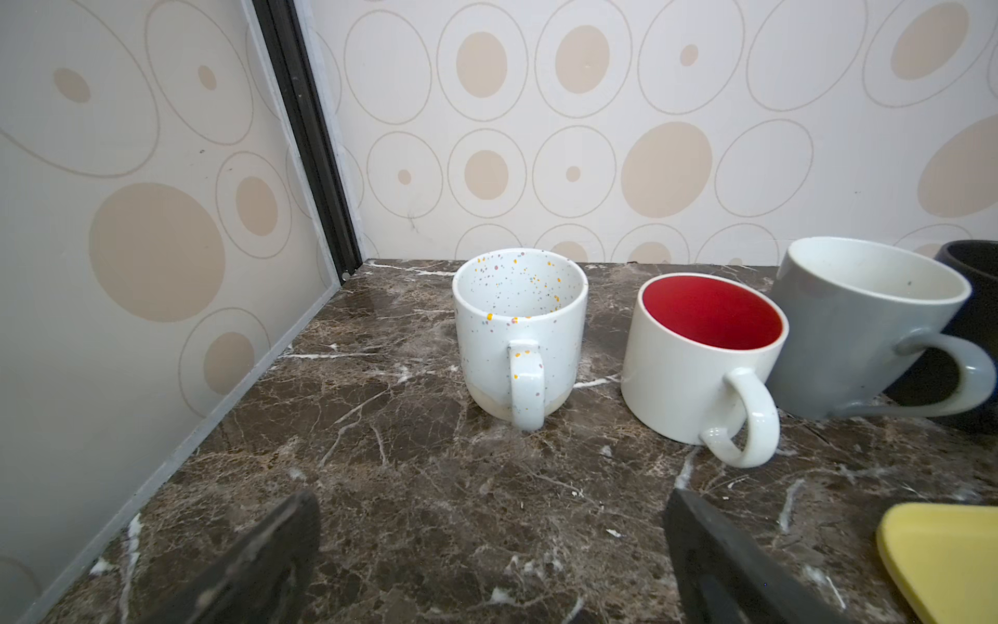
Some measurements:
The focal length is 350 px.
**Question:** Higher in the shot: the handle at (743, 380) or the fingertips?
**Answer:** In the shot, the handle at (743, 380) appears higher than the fingertips.

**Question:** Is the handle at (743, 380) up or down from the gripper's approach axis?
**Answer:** The gripper should go down.

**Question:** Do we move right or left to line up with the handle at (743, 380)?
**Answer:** Right!

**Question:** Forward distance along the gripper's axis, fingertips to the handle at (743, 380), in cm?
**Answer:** Close to 9.0 centimetres.

